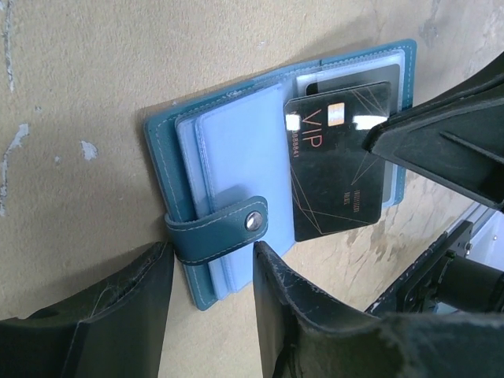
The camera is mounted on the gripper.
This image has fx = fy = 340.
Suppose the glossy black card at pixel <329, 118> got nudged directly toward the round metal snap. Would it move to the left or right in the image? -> left
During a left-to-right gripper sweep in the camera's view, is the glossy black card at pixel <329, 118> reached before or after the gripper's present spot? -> after
